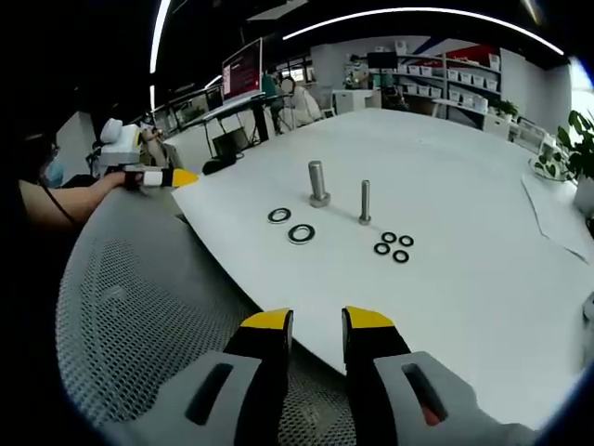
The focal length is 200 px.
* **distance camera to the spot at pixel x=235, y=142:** 81.2 inches.
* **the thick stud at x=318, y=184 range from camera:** 10.8 inches.
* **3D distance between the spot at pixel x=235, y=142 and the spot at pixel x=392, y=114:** 71.8 inches.
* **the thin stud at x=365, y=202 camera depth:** 9.1 inches.
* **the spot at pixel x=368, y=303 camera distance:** 6.5 inches.
